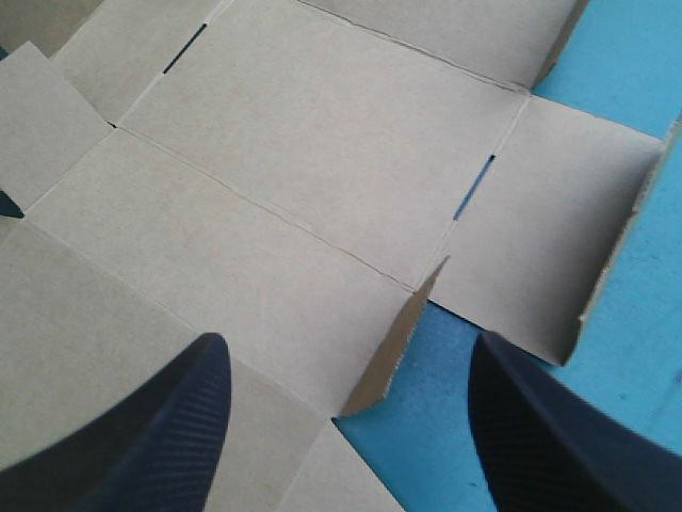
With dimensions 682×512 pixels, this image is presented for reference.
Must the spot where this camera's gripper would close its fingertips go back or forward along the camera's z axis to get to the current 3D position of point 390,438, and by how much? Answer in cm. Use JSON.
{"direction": "forward", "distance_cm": 20.9}

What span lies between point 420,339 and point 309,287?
3.31 inches

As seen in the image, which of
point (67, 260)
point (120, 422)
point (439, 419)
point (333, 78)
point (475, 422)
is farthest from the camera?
point (333, 78)

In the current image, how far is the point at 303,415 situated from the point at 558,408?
27.5 cm

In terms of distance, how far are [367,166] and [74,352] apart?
24.6cm

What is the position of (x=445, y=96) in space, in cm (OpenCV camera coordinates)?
(8.4, -10.7, 42.0)

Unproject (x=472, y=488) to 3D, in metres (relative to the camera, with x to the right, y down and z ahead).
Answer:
(0.079, 0.154, 0.318)

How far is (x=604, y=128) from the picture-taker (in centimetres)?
39.7

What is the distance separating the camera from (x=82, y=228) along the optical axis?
0.401m

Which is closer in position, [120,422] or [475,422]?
[120,422]

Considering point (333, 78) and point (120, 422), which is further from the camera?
point (333, 78)

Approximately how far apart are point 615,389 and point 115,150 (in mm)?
399

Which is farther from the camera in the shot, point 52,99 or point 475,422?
point 52,99

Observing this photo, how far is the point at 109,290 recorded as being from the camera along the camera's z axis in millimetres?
380

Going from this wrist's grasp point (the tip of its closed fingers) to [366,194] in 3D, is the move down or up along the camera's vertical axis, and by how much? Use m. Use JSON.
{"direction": "up", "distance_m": 0.059}

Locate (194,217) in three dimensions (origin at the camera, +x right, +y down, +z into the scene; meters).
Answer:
(-0.110, -0.010, 0.398)

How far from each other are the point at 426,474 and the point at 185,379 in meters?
0.270

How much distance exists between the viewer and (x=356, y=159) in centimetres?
40.6

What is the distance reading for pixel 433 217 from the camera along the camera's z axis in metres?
0.383

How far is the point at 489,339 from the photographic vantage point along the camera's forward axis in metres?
0.113

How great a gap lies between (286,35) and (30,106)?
0.690 ft

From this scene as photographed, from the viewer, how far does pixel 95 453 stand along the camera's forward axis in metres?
0.073

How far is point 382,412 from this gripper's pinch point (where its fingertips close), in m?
0.231

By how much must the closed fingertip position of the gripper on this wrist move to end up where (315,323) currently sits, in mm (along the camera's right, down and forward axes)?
(-18, 31, 238)

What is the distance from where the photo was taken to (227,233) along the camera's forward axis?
39.1 centimetres

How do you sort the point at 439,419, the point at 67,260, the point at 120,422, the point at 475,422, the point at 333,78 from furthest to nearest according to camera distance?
the point at 333,78 → the point at 67,260 → the point at 439,419 → the point at 475,422 → the point at 120,422

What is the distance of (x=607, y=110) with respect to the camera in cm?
40.2
